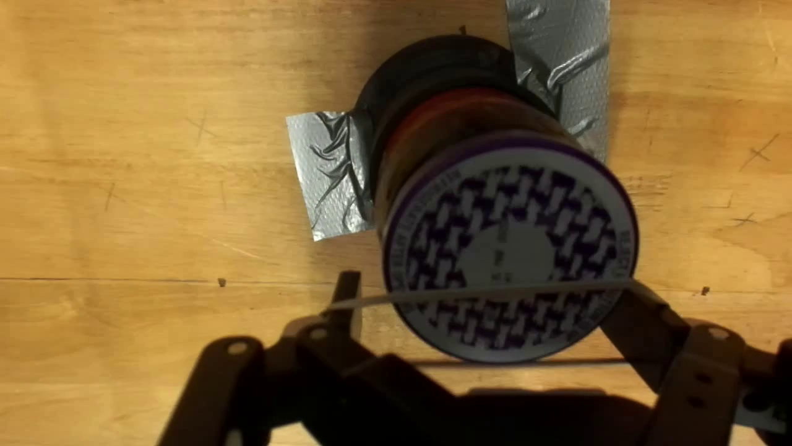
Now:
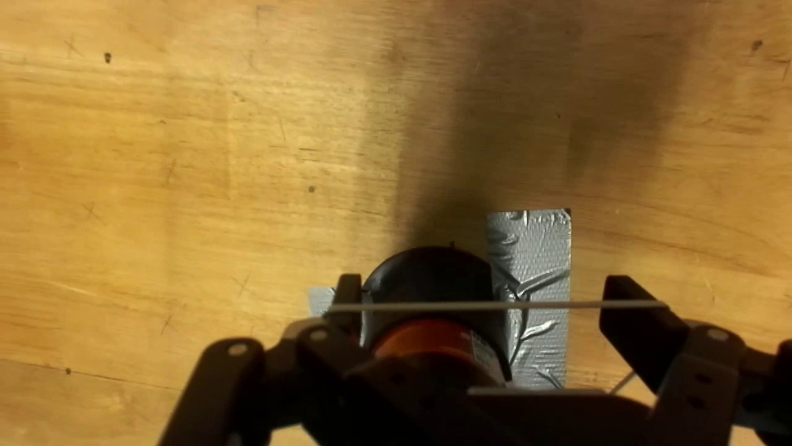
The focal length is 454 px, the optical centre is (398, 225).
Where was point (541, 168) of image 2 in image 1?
out of view
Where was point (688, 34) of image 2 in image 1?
out of view
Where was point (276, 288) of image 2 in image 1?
[244, 125]
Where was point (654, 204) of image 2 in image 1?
out of view
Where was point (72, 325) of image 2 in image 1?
out of view
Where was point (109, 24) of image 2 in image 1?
out of view
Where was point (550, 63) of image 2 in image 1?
out of view
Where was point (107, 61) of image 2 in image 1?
out of view
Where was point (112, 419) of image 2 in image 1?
[66, 330]
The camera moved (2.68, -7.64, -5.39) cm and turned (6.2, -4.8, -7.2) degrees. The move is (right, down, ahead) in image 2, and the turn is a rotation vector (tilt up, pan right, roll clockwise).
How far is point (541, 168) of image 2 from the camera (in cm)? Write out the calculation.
Match in image 1: out of view, so can't triangulate
Depth by eye ≈ 26.0 cm
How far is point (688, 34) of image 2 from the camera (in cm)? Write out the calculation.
Match in image 1: out of view, so can't triangulate
Depth by eye ≈ 23.2 cm
